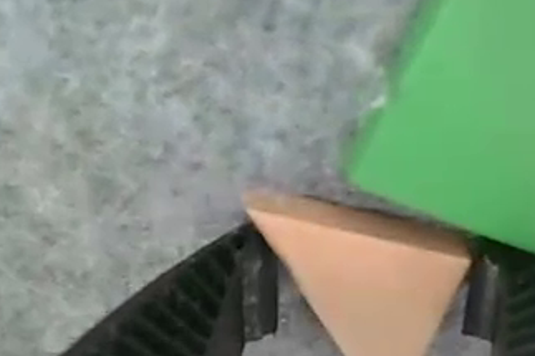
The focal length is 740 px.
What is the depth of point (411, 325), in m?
0.117
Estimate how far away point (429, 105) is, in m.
0.097
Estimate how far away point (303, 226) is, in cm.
10.9
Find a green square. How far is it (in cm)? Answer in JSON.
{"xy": [517, 118], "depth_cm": 9.7}
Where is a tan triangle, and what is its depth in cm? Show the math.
Position in the image: (370, 283)
Opposite edges: (312, 310), (435, 226)
Apparent size = sqrt((435 - 312)^2 + (310 - 226)^2) = 149 px
Actual size: about 2.3 cm
Depth = focal length * actual size / apparent size = 740 * 2.3 / 149 = 11.4 cm
